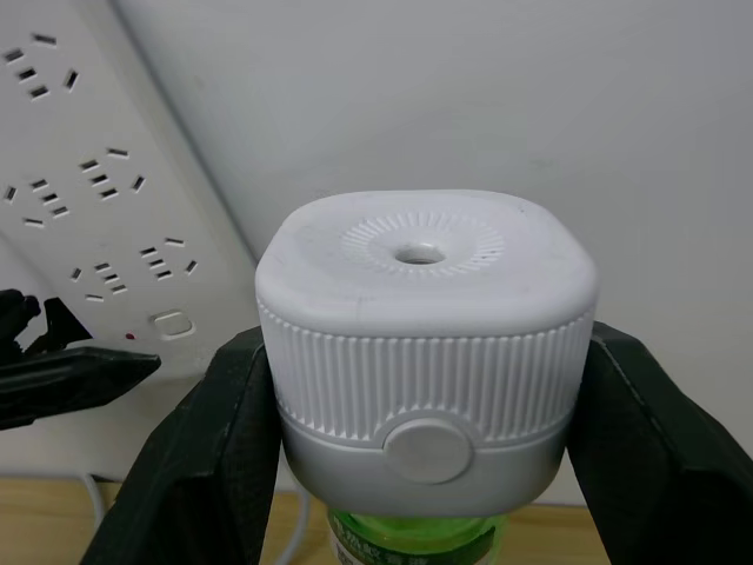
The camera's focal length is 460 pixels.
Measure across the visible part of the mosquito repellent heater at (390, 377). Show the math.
True size ≈ 5.0 cm
Edge pixels: (272, 377), (581, 377)
Size in the image = 581 - 272 = 309 px
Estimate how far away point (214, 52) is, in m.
0.18
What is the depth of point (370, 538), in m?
0.09
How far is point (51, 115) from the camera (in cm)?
16.8
